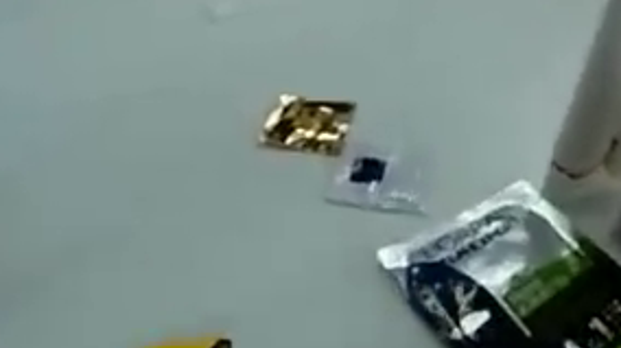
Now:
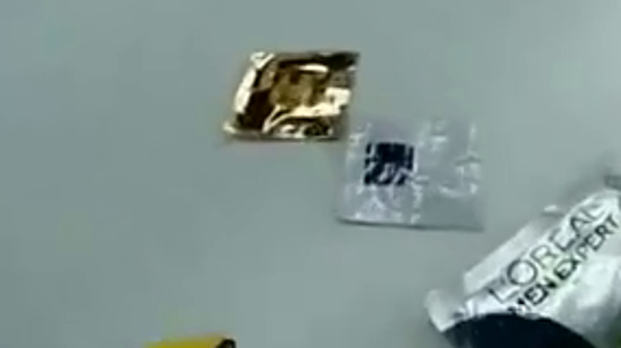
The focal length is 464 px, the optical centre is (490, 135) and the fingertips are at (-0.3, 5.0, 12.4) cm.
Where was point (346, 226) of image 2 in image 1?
[333, 206]
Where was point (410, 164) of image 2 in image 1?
[382, 171]
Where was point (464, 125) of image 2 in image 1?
[423, 153]
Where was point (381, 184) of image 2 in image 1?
[361, 182]
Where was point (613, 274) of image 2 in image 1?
[510, 249]
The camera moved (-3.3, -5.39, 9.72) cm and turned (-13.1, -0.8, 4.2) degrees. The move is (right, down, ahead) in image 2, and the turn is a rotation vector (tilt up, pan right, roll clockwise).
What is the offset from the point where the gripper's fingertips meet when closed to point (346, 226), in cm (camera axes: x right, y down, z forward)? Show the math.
Same point in image 1: (333, 206)
Lens distortion: small
Corrected for the turn = (333, 206) rotated by (13.1, 0.8, -4.2) degrees = (344, 110)
Shift in y = 110 - 226 = -116 px
Pixels from centre = 110 - 135 = -25 px
Depth = (focal length * move down - pixels from centre * move ahead) / shift = (464 * (-5.39) - (-25) * 9.72) / (-116) = (-2500.96 - (-243)) / (-116) = -2257.96 / (-116) = 19.5 cm
Right of the camera: about -6.4 cm
Down from the camera: about 4.0 cm
From the fingertips = (right, down, depth) - fingertips = (-6.4, 4.0, 19.5) - (-0.3, 5.0, 12.4) = (-6.1, -1.0, 7.1) cm
Between the fingers? no
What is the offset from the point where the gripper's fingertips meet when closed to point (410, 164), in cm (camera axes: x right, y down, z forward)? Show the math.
Same point in image 1: (382, 171)
Lens distortion: small
Corrected for the turn = (382, 171) rotated by (13.1, 0.8, -4.2) degrees = (387, 72)
Shift in y = 72 - 164 = -92 px
Pixels from centre = 72 - 135 = -63 px
Depth = (focal length * move down - pixels from centre * move ahead) / shift = (464 * (-5.39) - (-63) * 9.72) / (-92) = (-2500.96 - (-612.36)) / (-92) = -1888.6 / (-92) = 20.5 cm
Right of the camera = (x - centre x) * depth / focal length = (410 - 490) * 20.5 / 464 = -3.5 cm
Down from the camera = (y - centre y) * depth / focal length = (164 - 135) * 20.5 / 464 = 1.3 cm
From the fingertips = (right, down, depth) - fingertips = (-3.5, 1.3, 20.5) - (-0.3, 5.0, 12.4) = (-3.2, -3.7, 8.1) cm
Between the fingers? no
